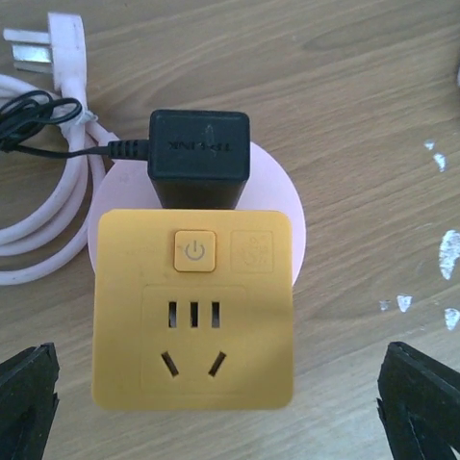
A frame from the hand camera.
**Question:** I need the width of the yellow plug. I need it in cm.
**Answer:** Around 5.8 cm, I'd say.

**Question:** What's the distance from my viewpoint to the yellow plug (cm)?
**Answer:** That's 11.2 cm.

